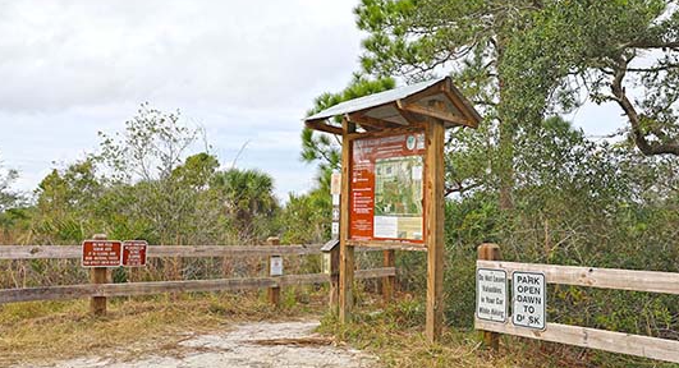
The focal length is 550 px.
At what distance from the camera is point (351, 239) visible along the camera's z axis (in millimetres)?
6807

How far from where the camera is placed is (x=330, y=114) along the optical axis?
670 centimetres

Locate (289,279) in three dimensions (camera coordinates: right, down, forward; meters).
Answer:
(-0.77, 1.46, 8.44)

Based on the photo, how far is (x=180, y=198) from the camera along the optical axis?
9.91 metres

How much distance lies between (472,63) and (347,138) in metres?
4.19

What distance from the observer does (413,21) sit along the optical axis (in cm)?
983

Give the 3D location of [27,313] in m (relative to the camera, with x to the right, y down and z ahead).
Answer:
(-4.17, 1.74, 7.31)

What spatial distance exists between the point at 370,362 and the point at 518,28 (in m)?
5.49

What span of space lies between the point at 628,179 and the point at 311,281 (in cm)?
467

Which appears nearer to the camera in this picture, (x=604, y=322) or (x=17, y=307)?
(x=604, y=322)

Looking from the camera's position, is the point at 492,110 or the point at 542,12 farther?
the point at 492,110

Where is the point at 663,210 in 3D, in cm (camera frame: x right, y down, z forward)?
(364, 30, 623)

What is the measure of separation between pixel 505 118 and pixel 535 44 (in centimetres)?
100

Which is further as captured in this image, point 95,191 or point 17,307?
point 95,191

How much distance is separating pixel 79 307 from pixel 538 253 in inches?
241

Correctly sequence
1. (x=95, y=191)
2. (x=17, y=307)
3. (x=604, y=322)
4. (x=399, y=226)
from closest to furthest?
(x=604, y=322)
(x=399, y=226)
(x=17, y=307)
(x=95, y=191)

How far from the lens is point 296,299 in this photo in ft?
29.7

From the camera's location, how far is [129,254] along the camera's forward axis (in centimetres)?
728

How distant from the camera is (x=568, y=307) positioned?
5.50 meters

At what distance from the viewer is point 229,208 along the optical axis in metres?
11.6

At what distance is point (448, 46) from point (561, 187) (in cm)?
406

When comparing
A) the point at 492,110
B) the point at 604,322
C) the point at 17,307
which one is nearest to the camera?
the point at 604,322

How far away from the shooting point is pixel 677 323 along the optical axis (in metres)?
5.12
